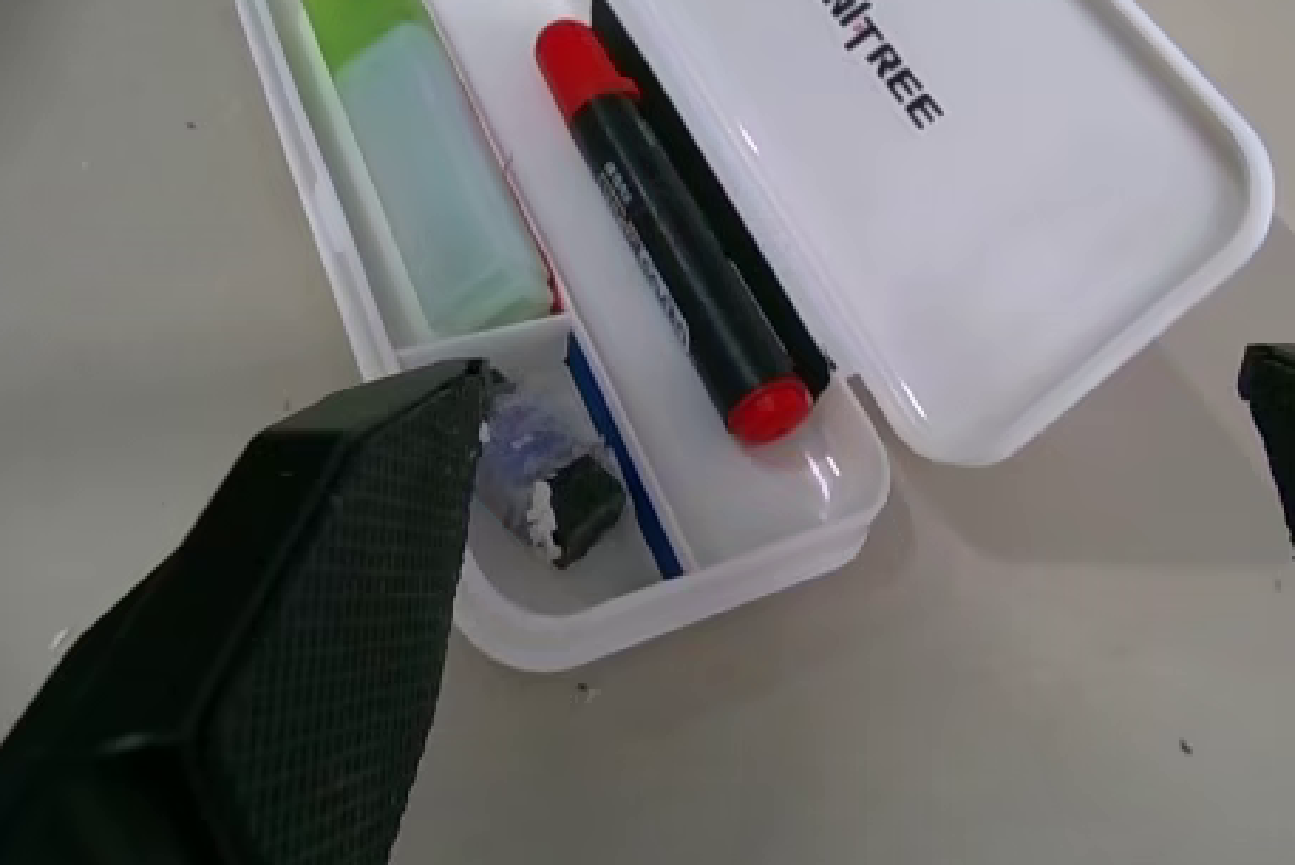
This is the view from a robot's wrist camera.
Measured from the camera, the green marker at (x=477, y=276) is nine inches away.
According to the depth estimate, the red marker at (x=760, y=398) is eight inches from the camera.
